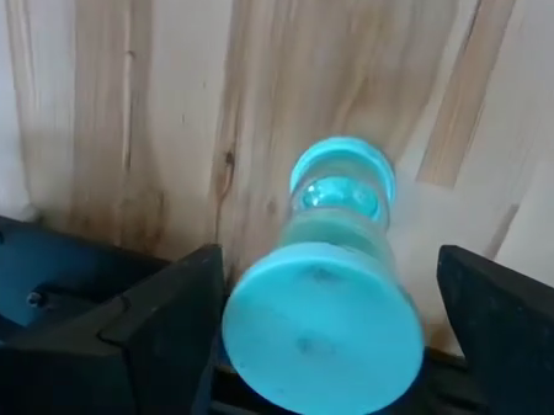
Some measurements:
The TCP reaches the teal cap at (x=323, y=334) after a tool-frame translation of 0.3cm left, 0.0cm down and 2.8cm back.
